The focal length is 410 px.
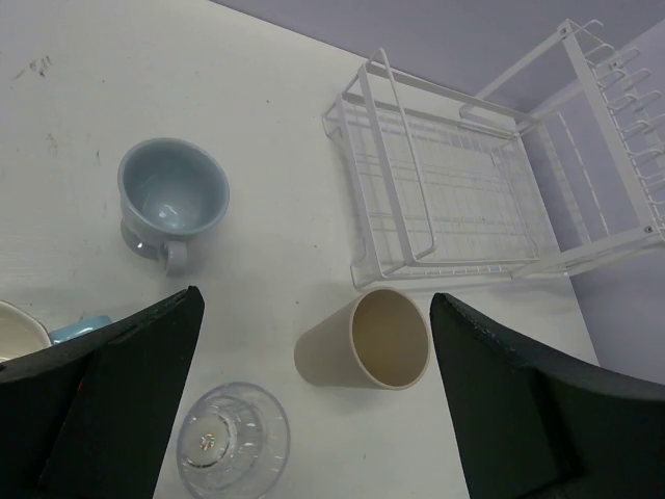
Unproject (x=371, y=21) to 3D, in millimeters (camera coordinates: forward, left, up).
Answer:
(618, -62, 353)

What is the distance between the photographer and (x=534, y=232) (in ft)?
2.534

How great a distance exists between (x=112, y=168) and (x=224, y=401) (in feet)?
0.826

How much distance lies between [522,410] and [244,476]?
1.158 feet

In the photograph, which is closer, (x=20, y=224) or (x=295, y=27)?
(x=20, y=224)

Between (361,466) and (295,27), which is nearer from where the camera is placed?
(361,466)

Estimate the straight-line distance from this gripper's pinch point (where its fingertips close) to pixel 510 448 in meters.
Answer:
0.082

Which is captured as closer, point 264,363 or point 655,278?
point 264,363

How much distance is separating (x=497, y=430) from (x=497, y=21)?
736 mm

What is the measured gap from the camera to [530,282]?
0.709m

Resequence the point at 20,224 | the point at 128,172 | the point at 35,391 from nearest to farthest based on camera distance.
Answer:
the point at 35,391
the point at 128,172
the point at 20,224

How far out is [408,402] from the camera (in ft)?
1.594

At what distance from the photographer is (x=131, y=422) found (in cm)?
10.0

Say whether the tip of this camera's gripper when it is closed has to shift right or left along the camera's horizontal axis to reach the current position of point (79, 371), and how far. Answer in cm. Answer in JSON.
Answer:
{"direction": "left", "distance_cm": 4.4}

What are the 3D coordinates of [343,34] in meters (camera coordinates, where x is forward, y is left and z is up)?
(0.633, -0.019, 0.341)

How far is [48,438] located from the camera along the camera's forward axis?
0.235ft

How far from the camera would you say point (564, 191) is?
0.836 metres

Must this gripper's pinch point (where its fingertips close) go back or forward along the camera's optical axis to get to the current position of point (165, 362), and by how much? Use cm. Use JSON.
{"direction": "back", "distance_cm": 3.0}

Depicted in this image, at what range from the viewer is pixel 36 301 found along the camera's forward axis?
1.081ft

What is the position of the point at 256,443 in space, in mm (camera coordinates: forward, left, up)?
(380, 70, -180)

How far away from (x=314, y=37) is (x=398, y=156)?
227 millimetres

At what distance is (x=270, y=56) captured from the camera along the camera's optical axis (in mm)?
566

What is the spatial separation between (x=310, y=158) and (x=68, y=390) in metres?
0.485

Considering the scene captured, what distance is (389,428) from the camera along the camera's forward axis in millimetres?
460

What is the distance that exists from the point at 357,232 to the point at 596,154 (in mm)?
573

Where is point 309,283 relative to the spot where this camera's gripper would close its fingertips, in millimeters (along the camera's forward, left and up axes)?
(322, 19, -18)

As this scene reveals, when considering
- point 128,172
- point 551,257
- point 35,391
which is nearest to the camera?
point 35,391
